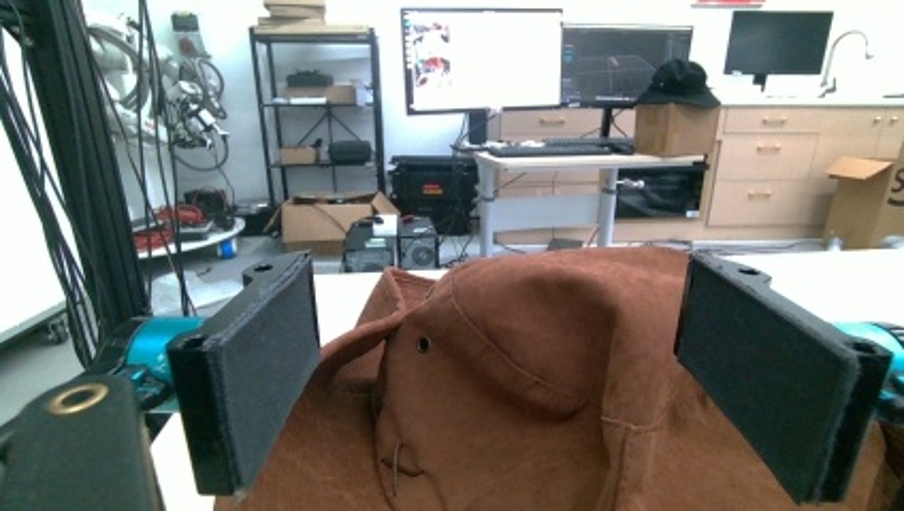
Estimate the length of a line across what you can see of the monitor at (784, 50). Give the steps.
True size ≈ 64.3 cm
Edges: (728, 50), (826, 50)
Size in pixels = 826 - 728 = 98 px
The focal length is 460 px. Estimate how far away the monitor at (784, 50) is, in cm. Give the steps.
Depth = focal length · true size / size in pixels = 460 · 64.3 / 98 = 301.8 cm
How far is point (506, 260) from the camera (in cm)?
20.9
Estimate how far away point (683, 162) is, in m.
1.64
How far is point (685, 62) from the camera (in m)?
1.62
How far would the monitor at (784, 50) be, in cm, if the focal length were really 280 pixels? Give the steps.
Depth = focal length · true size / size in pixels = 280 · 64.3 / 98 = 183.7 cm
